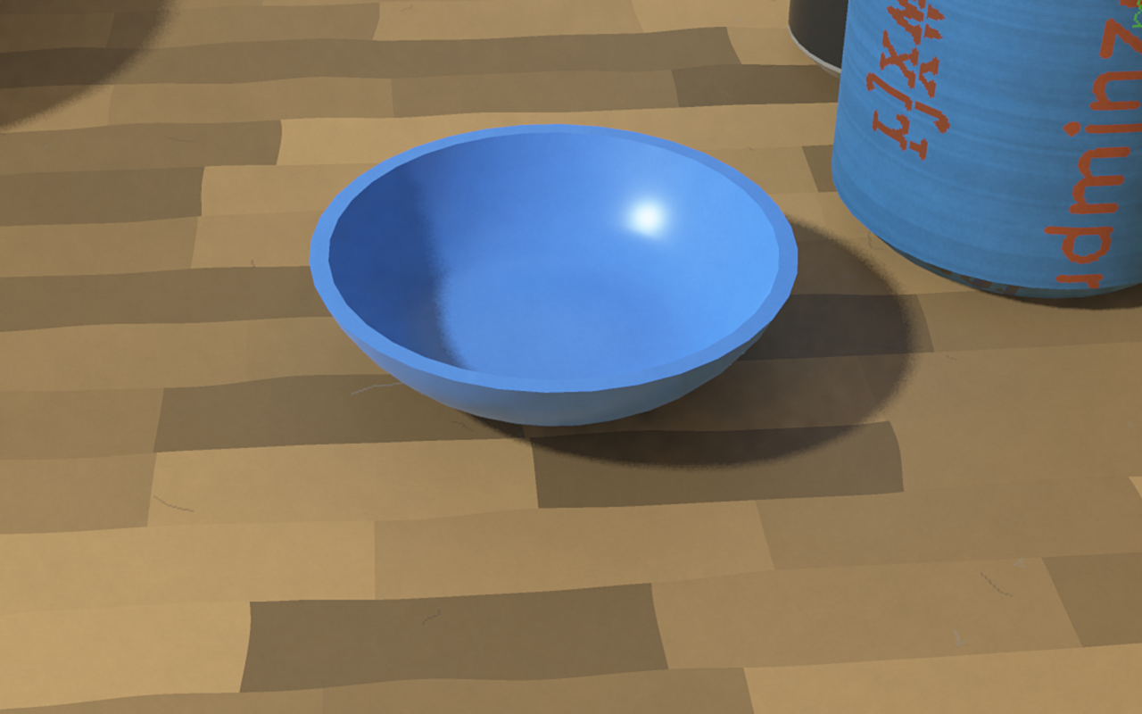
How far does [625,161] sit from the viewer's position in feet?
1.083

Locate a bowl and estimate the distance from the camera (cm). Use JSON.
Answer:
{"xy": [553, 270], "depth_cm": 32.6}

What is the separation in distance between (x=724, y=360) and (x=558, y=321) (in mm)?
42

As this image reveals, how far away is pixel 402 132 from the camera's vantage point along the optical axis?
0.372 metres

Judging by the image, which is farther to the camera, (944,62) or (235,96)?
(235,96)

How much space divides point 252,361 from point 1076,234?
13.8 centimetres

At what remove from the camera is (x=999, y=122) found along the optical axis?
0.998ft

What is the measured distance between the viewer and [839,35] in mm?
381

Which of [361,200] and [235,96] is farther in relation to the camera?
[235,96]

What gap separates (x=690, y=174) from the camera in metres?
0.324

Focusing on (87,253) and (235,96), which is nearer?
(87,253)

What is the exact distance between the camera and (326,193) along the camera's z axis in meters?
0.354

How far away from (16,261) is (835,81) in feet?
0.553

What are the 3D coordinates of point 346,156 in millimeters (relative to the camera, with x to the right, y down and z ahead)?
(-43, -39, 365)

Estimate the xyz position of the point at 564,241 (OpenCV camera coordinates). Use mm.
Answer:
(-1, -20, 331)

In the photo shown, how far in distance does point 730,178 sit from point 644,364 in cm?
3.8

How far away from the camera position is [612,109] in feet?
1.249

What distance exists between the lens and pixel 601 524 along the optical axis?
0.916 ft
